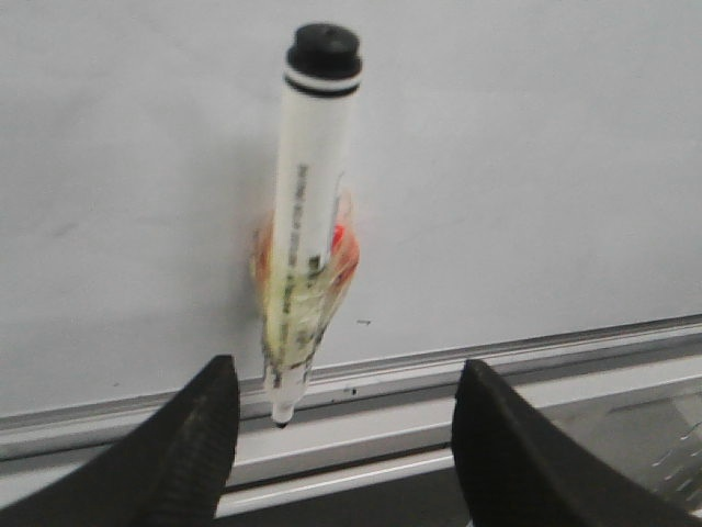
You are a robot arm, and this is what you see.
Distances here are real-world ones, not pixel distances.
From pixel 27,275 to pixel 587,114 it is 16 centimeters.
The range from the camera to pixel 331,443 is 24 centimeters.
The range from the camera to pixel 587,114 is 16 centimeters.
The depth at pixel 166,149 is 13 centimeters.
